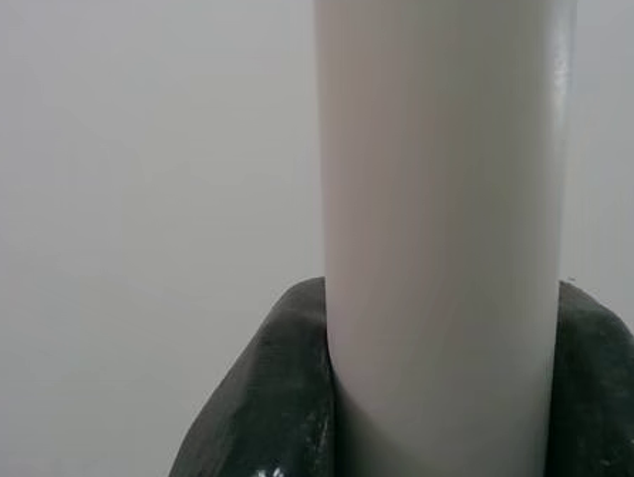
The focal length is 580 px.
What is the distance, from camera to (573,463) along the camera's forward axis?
0.062m

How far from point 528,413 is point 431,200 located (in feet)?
0.091

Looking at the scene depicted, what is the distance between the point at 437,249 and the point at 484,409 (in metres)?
0.019

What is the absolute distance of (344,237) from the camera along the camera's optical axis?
0.216 ft

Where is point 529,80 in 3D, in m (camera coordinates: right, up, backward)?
(0.022, 0.016, -0.059)

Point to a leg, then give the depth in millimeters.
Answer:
(445, 227), 60 millimeters

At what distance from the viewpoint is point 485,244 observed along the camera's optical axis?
60 mm

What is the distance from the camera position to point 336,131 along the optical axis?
0.065 meters

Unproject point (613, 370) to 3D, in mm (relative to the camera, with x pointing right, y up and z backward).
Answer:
(32, -14, -60)

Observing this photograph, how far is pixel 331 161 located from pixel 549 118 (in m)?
0.024

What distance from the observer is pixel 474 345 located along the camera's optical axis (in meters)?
0.061

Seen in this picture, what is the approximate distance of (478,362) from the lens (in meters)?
0.061

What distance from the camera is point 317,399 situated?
0.208 ft

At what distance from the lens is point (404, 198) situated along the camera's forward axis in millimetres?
61
